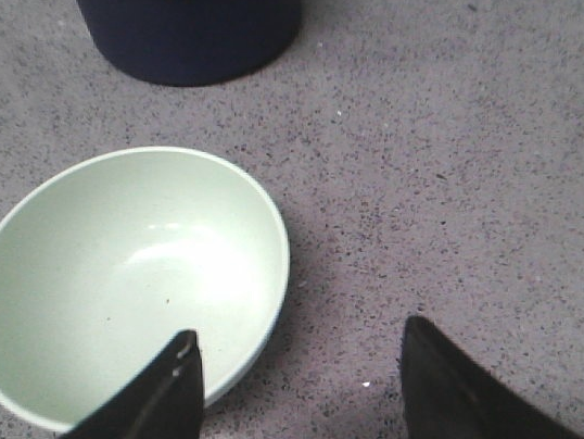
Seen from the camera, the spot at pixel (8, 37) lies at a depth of 41.6 centimeters.
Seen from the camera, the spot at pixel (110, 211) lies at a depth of 28.1 centimeters.
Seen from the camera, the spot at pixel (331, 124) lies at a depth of 34.8 centimeters.
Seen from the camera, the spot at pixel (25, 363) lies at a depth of 23.0 centimeters.
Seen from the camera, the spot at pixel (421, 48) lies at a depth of 38.8 centimeters.
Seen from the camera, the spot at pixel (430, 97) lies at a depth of 35.8 centimeters.
